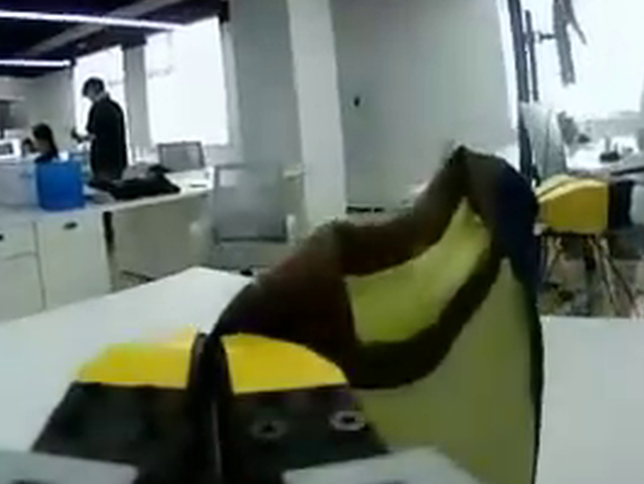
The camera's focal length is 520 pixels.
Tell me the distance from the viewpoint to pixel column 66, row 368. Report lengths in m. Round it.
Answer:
About 0.8 m.
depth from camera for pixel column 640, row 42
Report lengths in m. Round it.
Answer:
About 3.8 m.
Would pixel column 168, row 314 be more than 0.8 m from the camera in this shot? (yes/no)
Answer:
Yes.
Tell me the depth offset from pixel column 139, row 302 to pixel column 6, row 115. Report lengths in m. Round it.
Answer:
Pixel column 6, row 115 sits 3.5 m further back.
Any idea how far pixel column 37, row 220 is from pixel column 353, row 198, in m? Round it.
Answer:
I'd say 3.9 m.
